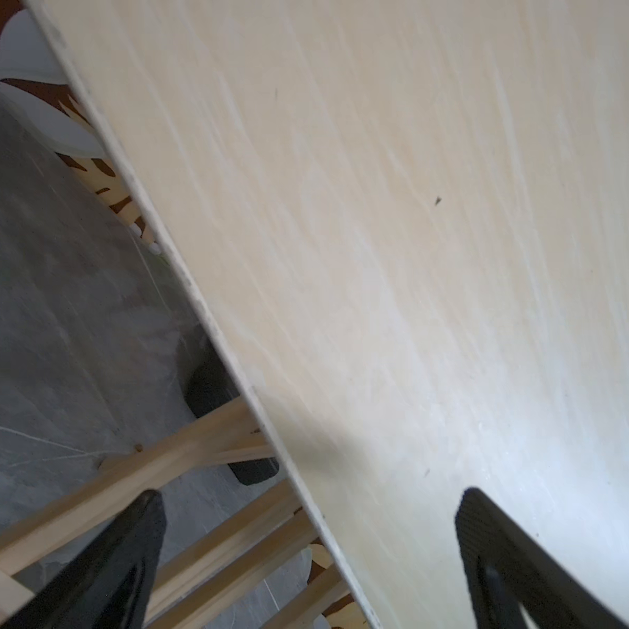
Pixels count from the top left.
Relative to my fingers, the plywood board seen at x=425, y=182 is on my right.
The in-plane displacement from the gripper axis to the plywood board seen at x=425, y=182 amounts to 43 millimeters to the right and 69 millimeters up.
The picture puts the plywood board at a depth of 130 millimeters.
